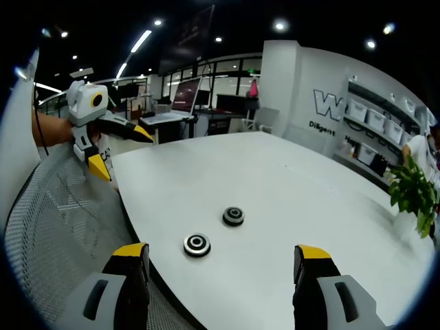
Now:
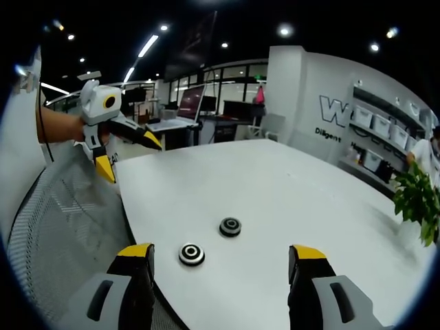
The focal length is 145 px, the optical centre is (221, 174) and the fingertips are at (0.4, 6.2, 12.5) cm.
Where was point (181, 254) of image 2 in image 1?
[186, 244]
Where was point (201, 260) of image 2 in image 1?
[206, 250]
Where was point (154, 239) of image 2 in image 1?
[155, 232]
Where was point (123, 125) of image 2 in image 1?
[112, 122]
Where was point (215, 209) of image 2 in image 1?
[216, 199]
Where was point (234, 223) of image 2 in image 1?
[237, 212]
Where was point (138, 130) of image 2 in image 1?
[128, 126]
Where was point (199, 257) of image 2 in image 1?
[204, 248]
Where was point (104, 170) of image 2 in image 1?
[98, 168]
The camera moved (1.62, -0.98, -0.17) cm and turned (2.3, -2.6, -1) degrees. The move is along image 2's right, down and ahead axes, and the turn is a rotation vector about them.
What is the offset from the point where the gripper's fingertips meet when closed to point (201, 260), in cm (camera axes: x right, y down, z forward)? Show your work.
Match in image 1: (206, 250)
Lens distortion: too large to triangulate
Depth ≈ 20.0 cm
Right of the camera ≈ -3.2 cm
Down from the camera ≈ 13.5 cm
Offset = (right, down, depth) - fingertips = (-3.2, 13.5, 20.0) - (0.4, 6.2, 12.5) = (-3.6, 7.3, 7.5) cm
Between the fingers? no
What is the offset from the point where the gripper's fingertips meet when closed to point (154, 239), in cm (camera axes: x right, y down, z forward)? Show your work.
Match in image 1: (155, 232)
Lens distortion: too large to triangulate
Depth ≈ 23.5 cm
Right of the camera ≈ -12.7 cm
Down from the camera ≈ 12.3 cm
Offset = (right, down, depth) - fingertips = (-12.7, 12.3, 23.5) - (0.4, 6.2, 12.5) = (-13.1, 6.1, 11.0) cm
Between the fingers? no
